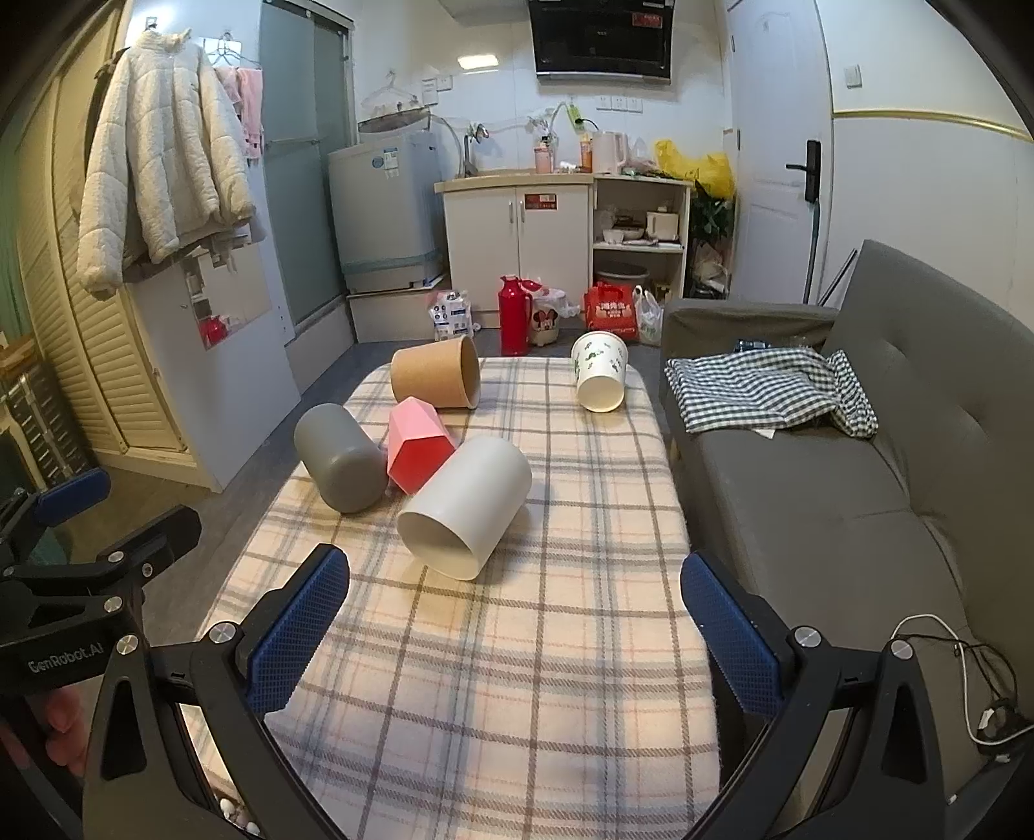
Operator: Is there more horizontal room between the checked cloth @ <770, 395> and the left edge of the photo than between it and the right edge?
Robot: yes
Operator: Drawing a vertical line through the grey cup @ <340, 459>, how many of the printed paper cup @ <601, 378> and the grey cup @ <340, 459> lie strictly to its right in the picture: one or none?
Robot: one
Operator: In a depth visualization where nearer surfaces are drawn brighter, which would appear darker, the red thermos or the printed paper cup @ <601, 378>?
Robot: the red thermos
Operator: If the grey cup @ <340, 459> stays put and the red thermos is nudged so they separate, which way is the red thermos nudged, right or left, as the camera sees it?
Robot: right
